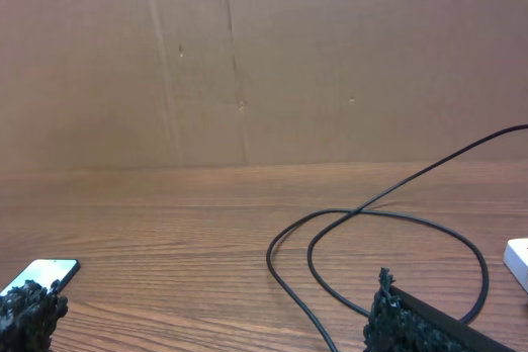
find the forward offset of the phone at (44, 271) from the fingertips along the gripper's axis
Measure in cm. 26.1cm more.
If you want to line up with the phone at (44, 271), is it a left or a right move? From what I can see, left.
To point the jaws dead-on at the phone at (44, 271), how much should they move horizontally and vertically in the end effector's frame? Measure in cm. Shift 22.4cm to the left and 21.1cm down.
